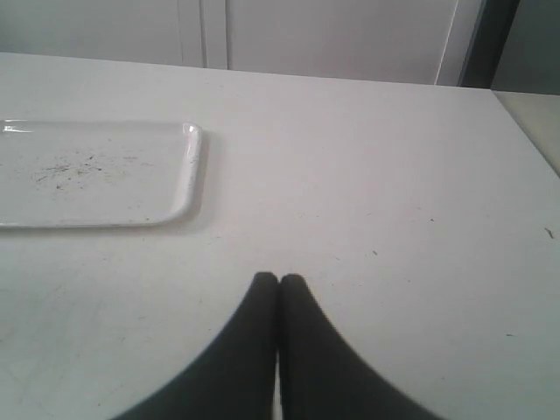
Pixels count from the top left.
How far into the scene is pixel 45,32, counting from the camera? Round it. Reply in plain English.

It's about 119 cm away.

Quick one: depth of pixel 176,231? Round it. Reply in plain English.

Depth: 38 cm.

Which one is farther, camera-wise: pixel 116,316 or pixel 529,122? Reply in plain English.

It's pixel 529,122.

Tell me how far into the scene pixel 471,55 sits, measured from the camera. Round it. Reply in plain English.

Around 105 cm.

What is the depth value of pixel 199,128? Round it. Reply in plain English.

I'd estimate 52 cm.

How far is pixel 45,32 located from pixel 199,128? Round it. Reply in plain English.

roughly 93 cm

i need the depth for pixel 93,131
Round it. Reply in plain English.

Its depth is about 52 cm.

